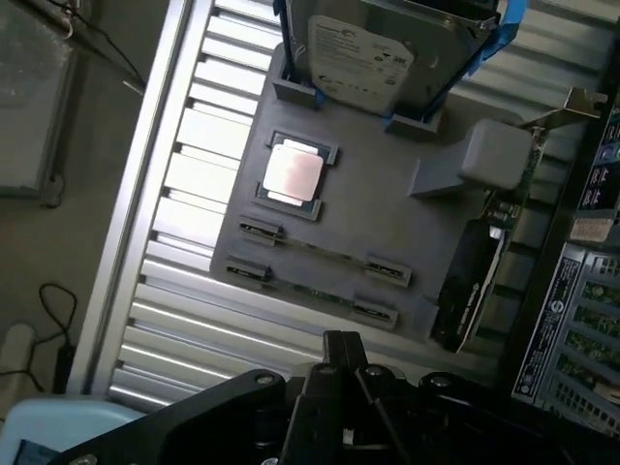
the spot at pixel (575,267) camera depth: 31 centimetres
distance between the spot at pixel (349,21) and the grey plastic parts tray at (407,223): 17 centimetres
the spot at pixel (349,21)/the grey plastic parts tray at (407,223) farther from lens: the grey plastic parts tray at (407,223)
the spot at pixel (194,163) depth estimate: 33 centimetres
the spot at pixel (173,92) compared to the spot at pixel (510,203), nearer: the spot at pixel (510,203)
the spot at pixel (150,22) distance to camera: 114 centimetres
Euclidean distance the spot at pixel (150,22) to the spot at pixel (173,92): 103 centimetres
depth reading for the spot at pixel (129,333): 34 centimetres
